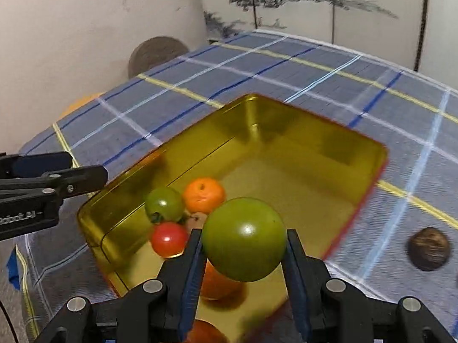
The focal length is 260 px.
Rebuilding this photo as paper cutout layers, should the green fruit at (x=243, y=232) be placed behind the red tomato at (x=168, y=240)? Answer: no
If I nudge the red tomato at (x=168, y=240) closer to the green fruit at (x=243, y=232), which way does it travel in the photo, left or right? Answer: right
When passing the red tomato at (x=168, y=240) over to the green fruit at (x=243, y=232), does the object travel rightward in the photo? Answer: yes
